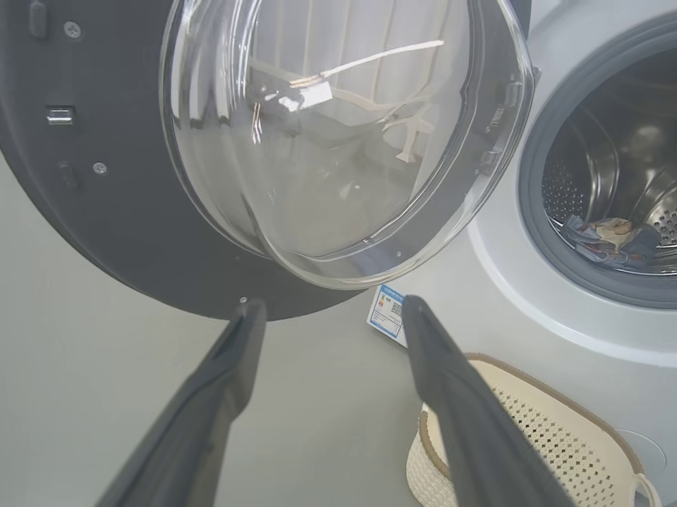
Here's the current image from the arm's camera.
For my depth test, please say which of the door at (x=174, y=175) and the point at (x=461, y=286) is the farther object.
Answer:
The point at (x=461, y=286) is the more distant one.
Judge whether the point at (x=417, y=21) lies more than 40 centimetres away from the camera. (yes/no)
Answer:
no
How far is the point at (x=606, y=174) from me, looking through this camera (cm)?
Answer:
That's 64.6 centimetres.
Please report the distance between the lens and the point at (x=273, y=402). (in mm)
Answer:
The camera is 555 millimetres from the point at (x=273, y=402).
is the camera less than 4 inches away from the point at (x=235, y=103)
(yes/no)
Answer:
no
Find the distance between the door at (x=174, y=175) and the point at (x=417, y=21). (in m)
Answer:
That's roughly 0.176 metres.
